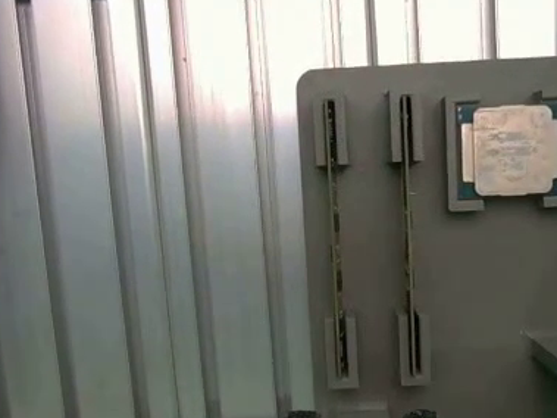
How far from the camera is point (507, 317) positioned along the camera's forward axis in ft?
0.96

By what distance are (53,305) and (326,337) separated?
15.3cm

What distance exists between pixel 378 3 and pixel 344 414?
0.21 metres

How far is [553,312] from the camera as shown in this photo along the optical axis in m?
0.29

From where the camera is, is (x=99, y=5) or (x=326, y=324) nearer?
(x=326, y=324)

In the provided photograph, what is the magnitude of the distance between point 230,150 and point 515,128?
0.15 meters

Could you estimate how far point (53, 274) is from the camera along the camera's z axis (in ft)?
1.07

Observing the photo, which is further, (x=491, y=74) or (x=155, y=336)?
(x=155, y=336)

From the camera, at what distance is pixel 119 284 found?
321 mm

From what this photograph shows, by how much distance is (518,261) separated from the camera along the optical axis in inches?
11.46

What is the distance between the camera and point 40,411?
0.33 m

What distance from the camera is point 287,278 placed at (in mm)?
312

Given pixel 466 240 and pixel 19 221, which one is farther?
pixel 19 221

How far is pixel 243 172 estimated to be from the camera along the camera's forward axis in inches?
12.32

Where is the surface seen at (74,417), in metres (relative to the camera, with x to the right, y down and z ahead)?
(-0.114, 0.117, 0.327)

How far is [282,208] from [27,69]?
0.15 m

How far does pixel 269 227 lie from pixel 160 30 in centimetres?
11.8

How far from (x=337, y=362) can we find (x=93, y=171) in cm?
16.4

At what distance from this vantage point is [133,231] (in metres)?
0.32

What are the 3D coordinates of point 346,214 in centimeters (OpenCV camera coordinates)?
(3.6, 0.3, 30.0)

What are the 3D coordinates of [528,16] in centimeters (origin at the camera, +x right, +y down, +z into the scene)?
(12.9, -9.9, 29.5)
